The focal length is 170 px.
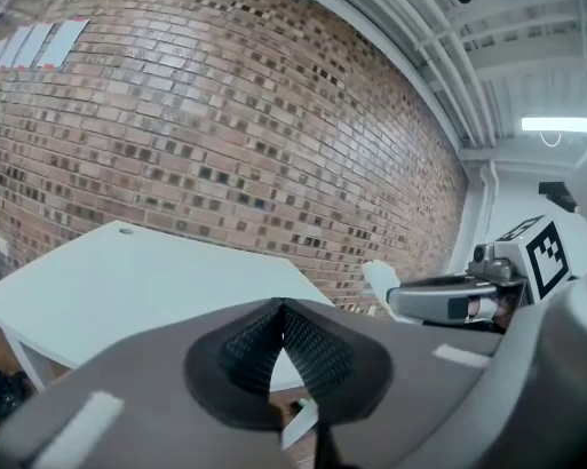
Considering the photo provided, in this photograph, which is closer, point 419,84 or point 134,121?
point 134,121

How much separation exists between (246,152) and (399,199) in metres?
1.164

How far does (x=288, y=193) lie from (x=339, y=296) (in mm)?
798

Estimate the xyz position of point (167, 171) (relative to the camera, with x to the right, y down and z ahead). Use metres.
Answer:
(-0.488, -0.238, 0.540)

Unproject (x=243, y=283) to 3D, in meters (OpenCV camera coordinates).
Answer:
(-0.147, 0.147, 0.496)

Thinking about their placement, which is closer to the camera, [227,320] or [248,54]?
[227,320]

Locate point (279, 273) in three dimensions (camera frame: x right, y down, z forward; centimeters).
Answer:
(-5.2, 15.3, 66.1)

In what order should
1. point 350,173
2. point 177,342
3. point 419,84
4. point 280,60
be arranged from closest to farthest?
point 177,342, point 280,60, point 350,173, point 419,84

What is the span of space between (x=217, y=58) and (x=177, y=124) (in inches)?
13.69

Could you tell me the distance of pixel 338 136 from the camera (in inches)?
32.62

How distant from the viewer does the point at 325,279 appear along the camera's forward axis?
105.5 centimetres

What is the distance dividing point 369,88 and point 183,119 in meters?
1.098

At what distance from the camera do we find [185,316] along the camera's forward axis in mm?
285

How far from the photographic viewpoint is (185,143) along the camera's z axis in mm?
540

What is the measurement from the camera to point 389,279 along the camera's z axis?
167 millimetres

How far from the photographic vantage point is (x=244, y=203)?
2.344 ft

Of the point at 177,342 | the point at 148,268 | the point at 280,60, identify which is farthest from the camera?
the point at 280,60

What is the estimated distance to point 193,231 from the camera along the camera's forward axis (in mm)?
653

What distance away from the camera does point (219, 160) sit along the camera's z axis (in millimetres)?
617

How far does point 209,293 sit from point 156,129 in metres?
0.637

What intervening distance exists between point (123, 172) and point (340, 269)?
1.230 m

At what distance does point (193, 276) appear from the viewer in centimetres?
42.3

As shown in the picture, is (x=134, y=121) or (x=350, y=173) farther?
(x=350, y=173)
